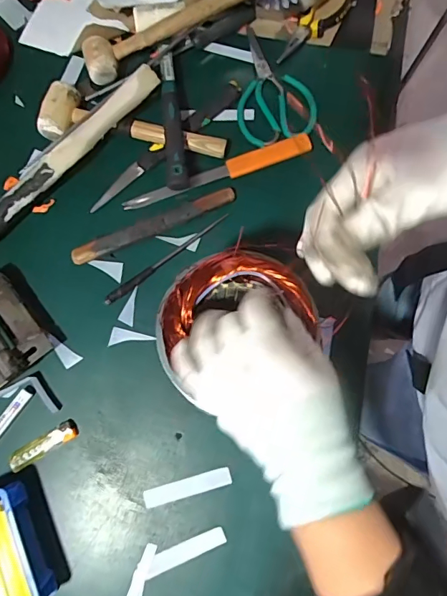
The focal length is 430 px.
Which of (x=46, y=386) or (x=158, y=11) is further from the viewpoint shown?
(x=158, y=11)

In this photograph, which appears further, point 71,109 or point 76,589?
point 71,109

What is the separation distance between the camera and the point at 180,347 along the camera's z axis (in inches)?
14.21

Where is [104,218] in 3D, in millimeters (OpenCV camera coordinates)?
(-164, -111, 601)

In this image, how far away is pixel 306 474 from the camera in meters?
0.28

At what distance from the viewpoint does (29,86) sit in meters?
0.64

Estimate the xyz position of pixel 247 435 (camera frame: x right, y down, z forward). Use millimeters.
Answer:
(17, 99, 310)

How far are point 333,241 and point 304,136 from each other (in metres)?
0.41

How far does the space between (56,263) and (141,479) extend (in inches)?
12.16

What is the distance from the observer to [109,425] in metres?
0.57

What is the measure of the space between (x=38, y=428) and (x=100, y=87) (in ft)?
1.58

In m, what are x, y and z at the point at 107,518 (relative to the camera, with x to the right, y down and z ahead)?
(-0.146, 0.277, 0.544)

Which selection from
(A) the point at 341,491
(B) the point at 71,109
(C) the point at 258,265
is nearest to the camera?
(A) the point at 341,491

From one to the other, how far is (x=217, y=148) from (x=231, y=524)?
494 millimetres

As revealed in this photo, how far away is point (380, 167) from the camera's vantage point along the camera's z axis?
9.94 inches

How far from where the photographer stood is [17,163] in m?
0.62

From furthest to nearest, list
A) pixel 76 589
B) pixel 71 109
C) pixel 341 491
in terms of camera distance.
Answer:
1. pixel 71 109
2. pixel 76 589
3. pixel 341 491

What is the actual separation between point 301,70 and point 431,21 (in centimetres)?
141.0

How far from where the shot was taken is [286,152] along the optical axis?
23.96 inches

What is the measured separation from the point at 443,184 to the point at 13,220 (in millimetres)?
529

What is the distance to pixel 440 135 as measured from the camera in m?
0.25

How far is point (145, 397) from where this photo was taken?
22.78 inches

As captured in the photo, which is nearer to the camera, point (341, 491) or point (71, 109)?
point (341, 491)
